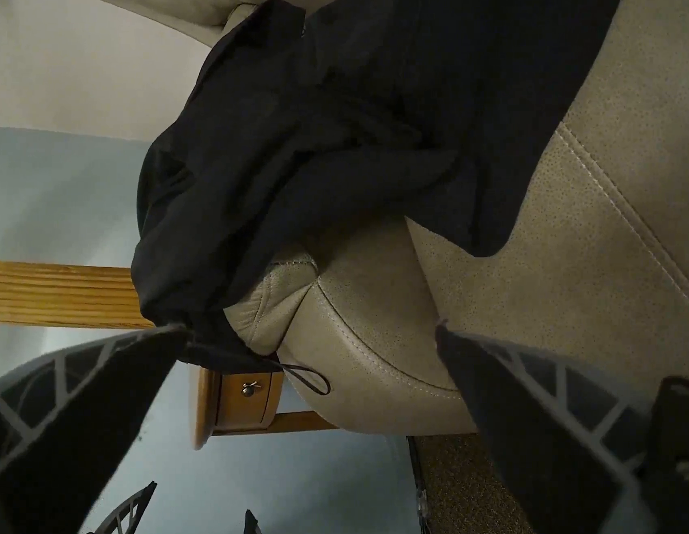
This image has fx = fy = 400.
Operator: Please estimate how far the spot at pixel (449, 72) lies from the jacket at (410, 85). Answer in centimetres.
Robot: 2.9 cm.
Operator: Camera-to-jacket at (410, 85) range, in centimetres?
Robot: 24.0 cm.
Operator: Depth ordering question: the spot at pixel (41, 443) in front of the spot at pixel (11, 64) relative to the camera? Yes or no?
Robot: Yes.
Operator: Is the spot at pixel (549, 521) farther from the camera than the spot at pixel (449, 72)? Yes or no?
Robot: No.
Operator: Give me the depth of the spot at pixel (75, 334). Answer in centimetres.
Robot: 97.3 cm.
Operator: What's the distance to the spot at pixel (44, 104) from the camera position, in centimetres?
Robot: 114.2 cm.
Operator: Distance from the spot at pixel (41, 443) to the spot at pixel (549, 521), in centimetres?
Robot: 9.3 cm.
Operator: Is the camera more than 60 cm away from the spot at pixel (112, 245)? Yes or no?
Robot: Yes.
